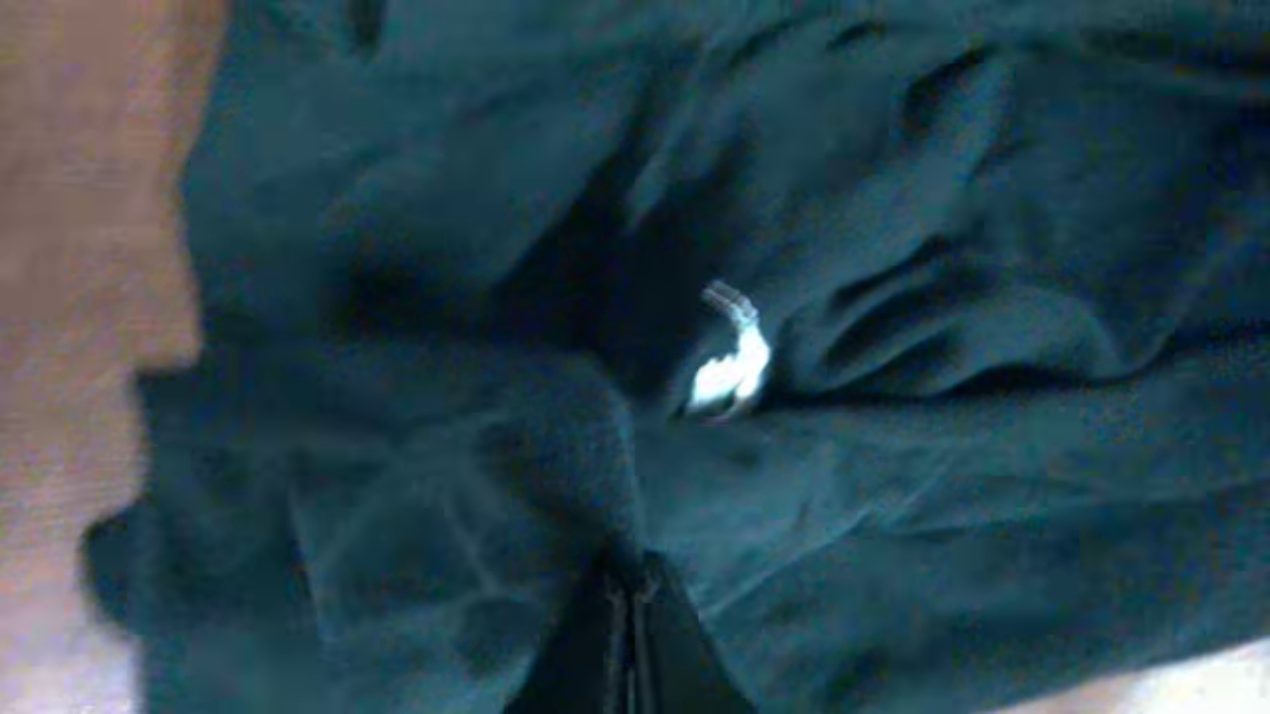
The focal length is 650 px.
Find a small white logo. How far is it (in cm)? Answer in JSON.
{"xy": [725, 367], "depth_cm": 14.7}
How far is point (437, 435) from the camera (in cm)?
13.5
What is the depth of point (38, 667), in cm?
13.2
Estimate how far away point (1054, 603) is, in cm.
17.1
